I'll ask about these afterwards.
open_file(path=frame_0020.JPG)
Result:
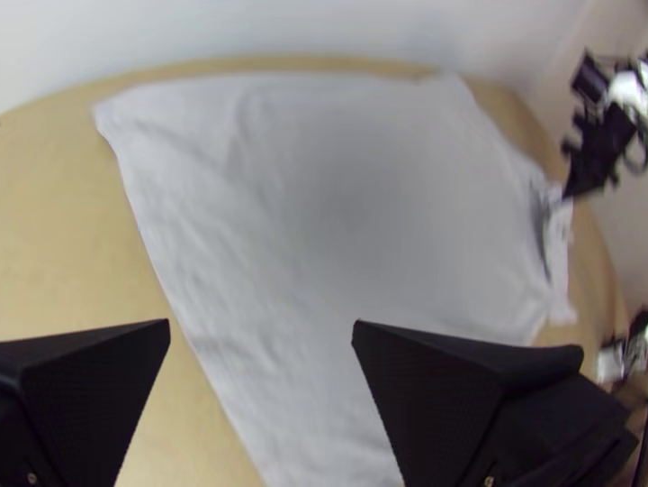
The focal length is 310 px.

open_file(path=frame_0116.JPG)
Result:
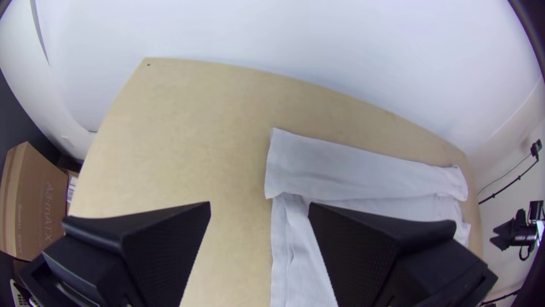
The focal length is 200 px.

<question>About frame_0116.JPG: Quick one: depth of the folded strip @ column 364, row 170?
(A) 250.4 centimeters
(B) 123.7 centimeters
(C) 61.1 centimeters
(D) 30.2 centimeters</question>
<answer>(D) 30.2 centimeters</answer>
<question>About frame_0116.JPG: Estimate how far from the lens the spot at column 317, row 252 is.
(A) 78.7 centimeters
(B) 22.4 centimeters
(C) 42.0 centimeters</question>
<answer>(B) 22.4 centimeters</answer>
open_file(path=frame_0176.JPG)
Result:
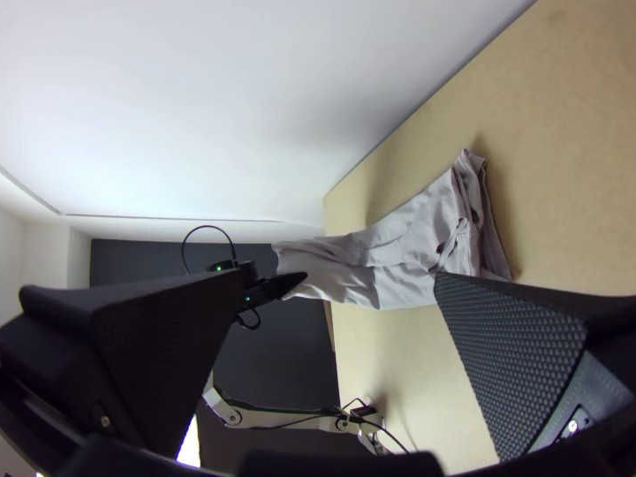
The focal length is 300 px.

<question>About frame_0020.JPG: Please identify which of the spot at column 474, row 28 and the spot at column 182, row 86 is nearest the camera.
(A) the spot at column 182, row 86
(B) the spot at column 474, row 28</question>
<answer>(A) the spot at column 182, row 86</answer>
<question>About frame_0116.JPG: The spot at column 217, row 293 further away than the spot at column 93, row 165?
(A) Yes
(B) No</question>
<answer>(B) No</answer>
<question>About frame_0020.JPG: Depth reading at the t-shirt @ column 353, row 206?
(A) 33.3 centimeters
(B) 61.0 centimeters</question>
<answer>(A) 33.3 centimeters</answer>
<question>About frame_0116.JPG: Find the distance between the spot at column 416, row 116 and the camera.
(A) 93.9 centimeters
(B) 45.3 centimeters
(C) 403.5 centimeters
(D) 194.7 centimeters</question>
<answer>(B) 45.3 centimeters</answer>
